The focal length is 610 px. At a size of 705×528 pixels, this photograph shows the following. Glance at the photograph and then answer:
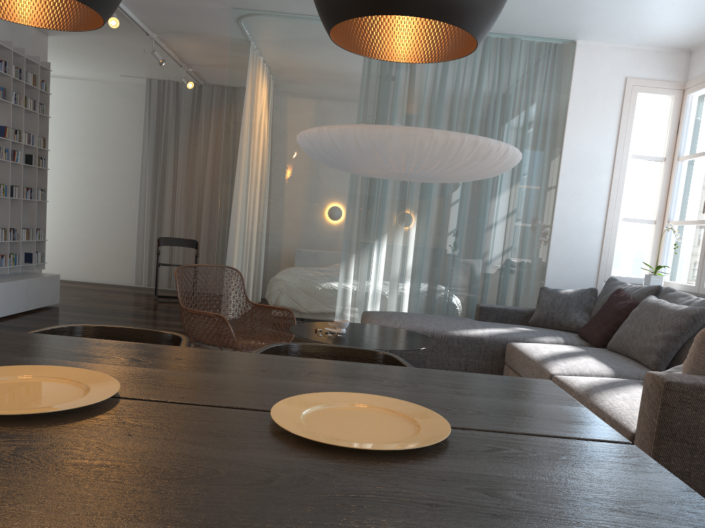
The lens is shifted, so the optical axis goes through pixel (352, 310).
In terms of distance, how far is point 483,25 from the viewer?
1053mm

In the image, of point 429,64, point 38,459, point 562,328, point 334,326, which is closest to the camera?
point 38,459

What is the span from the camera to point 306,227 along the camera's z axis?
5247 mm

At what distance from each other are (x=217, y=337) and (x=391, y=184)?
2.13 m

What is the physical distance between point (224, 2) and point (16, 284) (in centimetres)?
311

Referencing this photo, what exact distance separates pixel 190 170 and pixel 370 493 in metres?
7.78

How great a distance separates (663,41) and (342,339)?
12.5ft

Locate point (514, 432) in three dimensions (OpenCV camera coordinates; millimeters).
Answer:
(334, 254, 1256)

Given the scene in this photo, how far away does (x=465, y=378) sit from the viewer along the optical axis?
171 cm

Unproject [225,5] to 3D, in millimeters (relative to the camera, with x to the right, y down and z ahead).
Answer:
(-1037, -2490, 4971)

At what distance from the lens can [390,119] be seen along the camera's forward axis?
5.13 meters

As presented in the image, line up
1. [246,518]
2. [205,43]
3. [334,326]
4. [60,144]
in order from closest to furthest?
[246,518]
[334,326]
[205,43]
[60,144]

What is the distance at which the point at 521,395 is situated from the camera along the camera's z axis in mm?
1568

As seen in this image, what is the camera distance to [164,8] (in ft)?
17.0

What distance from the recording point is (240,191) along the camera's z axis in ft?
17.1

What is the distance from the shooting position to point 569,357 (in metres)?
3.61

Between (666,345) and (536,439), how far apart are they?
259 centimetres

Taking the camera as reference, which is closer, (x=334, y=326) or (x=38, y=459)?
(x=38, y=459)

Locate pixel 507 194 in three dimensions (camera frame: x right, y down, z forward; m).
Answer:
(1.33, -0.99, 5.20)

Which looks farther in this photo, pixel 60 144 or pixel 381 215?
pixel 60 144

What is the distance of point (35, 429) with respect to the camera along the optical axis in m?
1.03

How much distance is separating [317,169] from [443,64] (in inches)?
53.4

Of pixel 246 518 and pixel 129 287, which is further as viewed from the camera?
pixel 129 287
